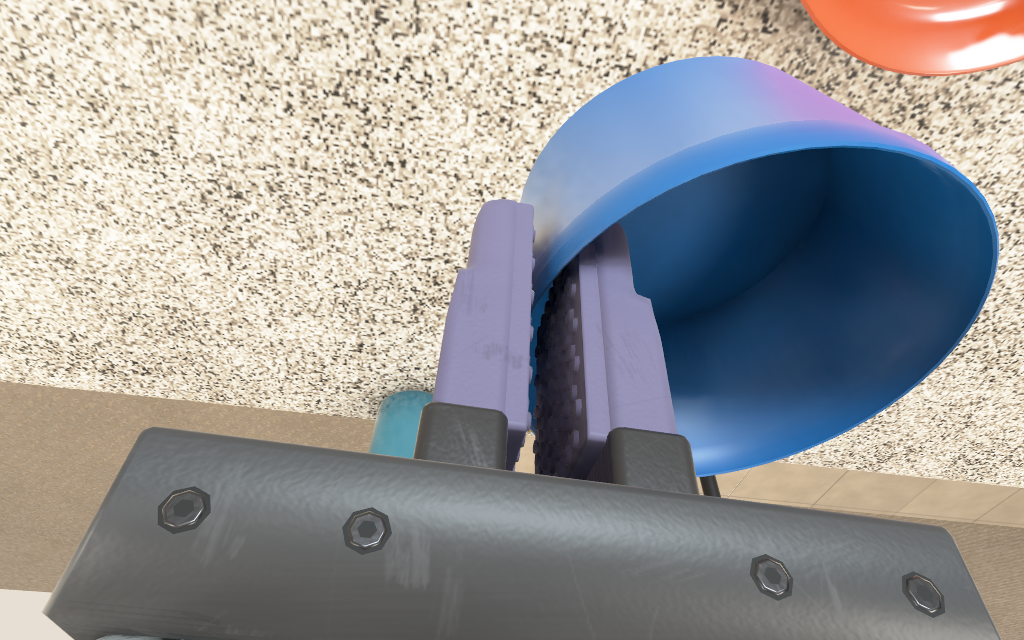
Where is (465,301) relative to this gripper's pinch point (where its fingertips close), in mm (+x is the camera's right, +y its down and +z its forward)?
(-12, 6, -37)

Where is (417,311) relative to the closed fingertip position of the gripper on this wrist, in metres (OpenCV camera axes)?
(-0.086, 0.002, 0.383)

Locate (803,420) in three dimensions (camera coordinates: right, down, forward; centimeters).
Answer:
(7.7, 2.7, 16.0)

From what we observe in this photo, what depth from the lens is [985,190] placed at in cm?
42.8

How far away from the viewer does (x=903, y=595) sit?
0.07 m

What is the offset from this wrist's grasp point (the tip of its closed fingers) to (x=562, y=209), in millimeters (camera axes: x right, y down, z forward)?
(4, -12, -16)

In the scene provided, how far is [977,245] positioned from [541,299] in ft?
0.32

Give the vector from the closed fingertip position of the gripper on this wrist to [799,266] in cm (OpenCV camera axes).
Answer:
(7.7, -0.6, 4.1)

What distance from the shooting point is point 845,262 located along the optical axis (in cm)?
15.8

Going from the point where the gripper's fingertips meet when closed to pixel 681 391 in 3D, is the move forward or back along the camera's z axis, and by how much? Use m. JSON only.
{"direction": "forward", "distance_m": 0.045}

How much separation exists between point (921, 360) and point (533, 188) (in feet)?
0.32

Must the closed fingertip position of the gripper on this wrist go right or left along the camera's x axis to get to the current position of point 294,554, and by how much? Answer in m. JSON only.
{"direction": "left", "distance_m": 0.026}

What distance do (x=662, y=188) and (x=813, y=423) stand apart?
9.7 centimetres

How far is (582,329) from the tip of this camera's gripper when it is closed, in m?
0.04

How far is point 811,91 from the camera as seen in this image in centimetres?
11.7

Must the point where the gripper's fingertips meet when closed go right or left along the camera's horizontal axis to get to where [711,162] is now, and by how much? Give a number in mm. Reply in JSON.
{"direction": "right", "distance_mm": 26}

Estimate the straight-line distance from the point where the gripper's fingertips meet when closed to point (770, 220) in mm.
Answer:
77

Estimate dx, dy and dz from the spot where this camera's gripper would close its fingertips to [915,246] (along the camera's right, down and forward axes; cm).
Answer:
(8.5, -0.7, 0.4)

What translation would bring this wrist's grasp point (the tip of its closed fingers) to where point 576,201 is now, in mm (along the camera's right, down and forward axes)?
(7, -12, -20)

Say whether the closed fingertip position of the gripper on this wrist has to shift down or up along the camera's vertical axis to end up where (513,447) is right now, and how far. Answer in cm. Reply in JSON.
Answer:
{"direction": "down", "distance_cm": 2.7}
